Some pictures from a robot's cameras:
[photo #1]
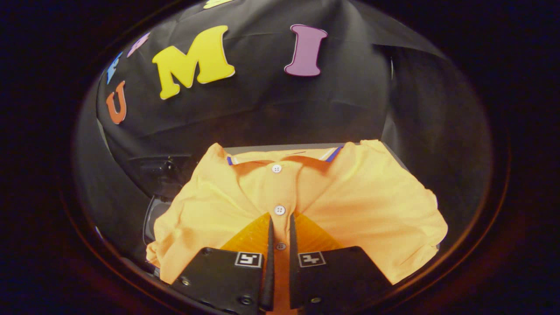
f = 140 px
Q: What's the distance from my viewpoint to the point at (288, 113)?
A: around 549 millimeters
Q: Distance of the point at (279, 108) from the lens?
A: around 529 millimeters
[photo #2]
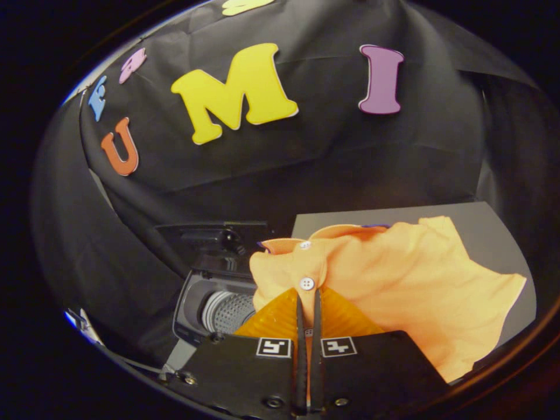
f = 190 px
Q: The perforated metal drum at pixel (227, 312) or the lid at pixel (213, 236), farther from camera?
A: the perforated metal drum
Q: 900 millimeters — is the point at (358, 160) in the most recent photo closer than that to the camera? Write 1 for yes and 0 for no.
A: 1
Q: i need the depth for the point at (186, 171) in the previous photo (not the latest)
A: around 296 millimeters
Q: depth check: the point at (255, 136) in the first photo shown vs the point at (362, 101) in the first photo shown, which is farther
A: the point at (255, 136) in the first photo shown
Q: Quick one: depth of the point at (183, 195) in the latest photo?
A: around 763 millimeters
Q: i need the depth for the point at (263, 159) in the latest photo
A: around 595 millimeters
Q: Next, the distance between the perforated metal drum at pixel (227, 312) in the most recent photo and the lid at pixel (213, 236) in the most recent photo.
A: around 361 millimeters
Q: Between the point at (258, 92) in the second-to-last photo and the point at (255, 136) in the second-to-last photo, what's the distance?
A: around 225 millimeters
